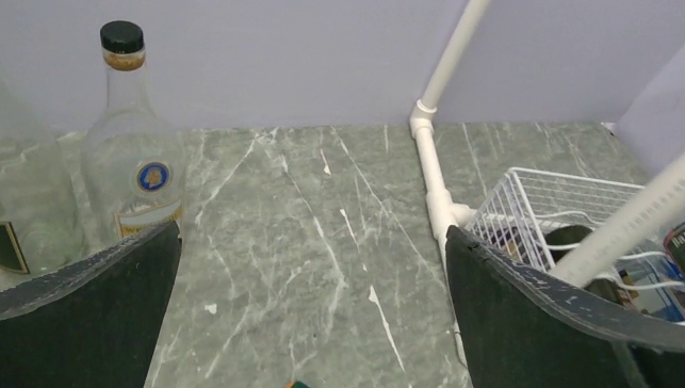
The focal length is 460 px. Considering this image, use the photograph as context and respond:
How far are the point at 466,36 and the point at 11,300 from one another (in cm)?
62.4

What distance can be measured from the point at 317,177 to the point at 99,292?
532 millimetres

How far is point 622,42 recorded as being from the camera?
30.10 inches

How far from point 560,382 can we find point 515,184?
45.9 centimetres

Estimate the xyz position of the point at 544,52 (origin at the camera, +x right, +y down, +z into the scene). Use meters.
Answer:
(0.322, -0.225, 0.730)

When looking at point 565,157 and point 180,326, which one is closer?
point 180,326

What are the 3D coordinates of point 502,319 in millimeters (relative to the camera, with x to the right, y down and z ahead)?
(35, 27, 102)

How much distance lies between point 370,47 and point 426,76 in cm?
11.4

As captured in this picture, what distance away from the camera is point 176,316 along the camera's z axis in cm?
45.6

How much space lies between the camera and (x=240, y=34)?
0.554m

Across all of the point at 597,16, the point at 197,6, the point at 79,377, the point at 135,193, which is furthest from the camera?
the point at 597,16

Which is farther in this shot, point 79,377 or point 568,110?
point 568,110

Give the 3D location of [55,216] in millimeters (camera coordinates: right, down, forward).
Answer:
(-253, 20, 398)

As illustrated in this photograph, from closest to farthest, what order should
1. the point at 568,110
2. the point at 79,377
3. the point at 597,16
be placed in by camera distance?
1. the point at 79,377
2. the point at 597,16
3. the point at 568,110

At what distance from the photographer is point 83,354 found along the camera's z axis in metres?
0.091

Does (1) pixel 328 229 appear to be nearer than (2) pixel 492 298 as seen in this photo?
No

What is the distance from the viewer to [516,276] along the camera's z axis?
100 mm

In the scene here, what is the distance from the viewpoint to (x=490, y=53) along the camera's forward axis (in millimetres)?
698

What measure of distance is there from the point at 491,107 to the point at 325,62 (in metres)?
0.327

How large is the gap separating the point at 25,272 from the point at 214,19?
333 mm

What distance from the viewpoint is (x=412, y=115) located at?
726 millimetres

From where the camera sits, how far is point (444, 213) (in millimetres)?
596

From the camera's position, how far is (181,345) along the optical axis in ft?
1.437
